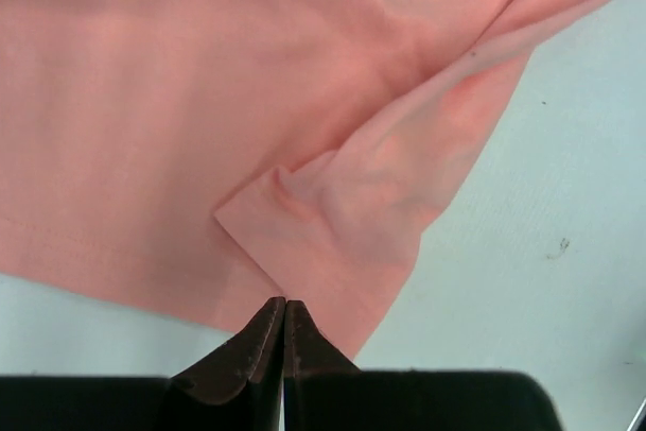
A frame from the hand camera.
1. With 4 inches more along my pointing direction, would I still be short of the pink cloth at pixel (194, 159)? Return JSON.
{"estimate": false}
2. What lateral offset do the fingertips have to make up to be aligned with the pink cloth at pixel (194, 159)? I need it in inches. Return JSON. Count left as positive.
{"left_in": 1.7}
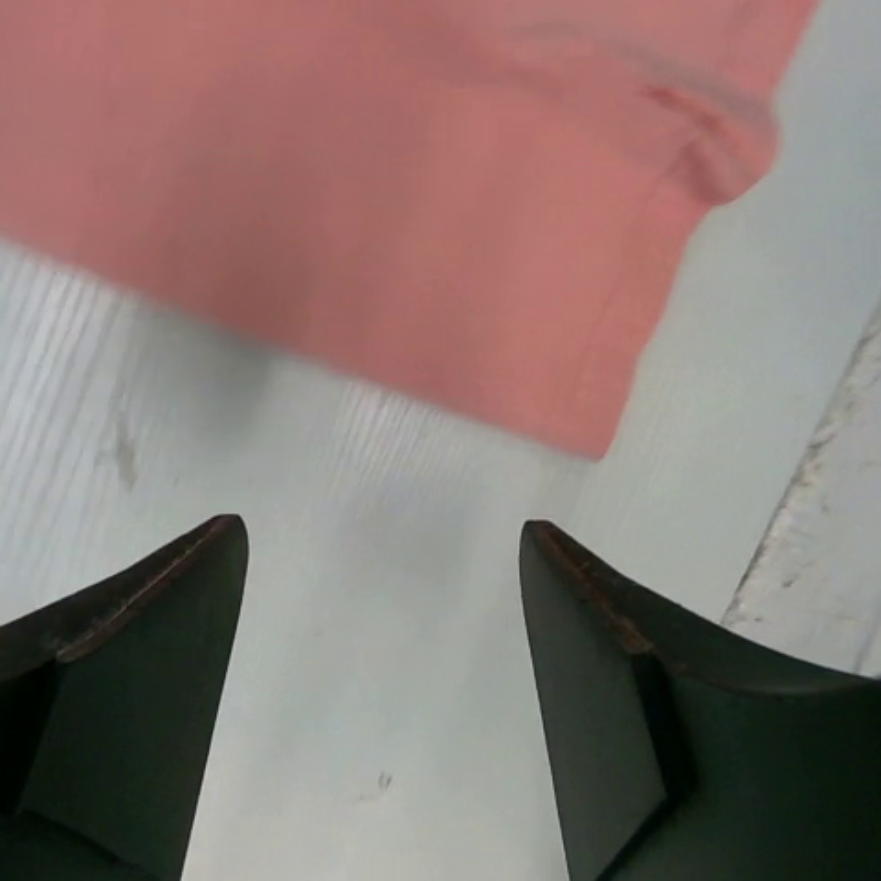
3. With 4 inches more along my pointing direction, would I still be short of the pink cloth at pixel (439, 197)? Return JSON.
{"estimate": true}
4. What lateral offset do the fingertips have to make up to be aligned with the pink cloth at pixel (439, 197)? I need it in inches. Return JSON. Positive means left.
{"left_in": -0.6}
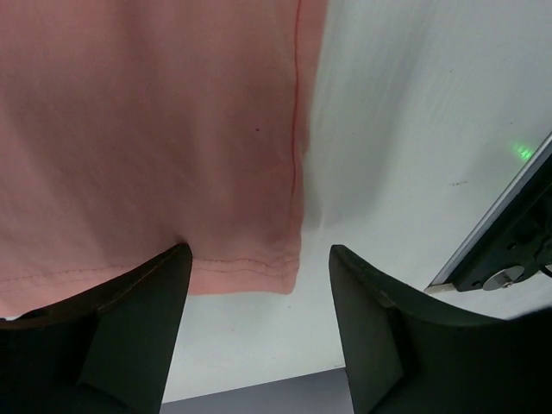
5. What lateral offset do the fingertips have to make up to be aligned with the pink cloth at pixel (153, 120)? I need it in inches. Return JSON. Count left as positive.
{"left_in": 1.2}
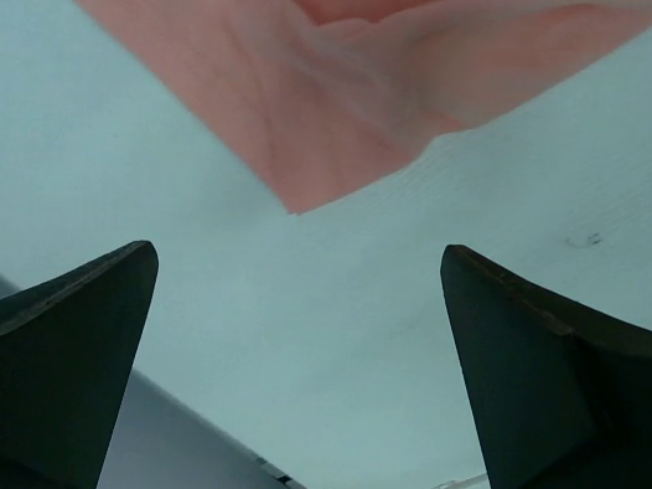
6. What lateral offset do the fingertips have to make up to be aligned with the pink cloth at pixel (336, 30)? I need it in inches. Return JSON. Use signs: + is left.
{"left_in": -0.5}
